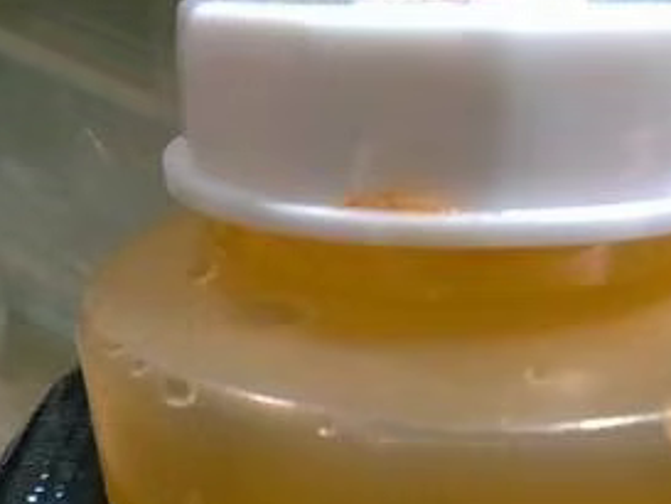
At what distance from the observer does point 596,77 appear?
5.6cm

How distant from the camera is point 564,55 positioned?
0.055m

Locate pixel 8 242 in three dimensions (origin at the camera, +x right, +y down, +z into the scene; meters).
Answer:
(-0.199, -0.006, 0.616)

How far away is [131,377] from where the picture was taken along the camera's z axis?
0.201ft

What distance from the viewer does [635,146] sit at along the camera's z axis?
58mm

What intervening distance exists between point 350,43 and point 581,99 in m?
0.013

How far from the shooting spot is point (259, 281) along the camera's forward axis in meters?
0.063

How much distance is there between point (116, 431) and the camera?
0.063m

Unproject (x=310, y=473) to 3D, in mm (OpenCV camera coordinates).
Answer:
(-1, 12, 55)

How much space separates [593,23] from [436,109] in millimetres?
10

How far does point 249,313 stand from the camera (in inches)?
2.42

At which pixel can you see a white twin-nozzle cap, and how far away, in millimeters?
(470, 102), 55 millimeters

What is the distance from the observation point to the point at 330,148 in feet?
0.190
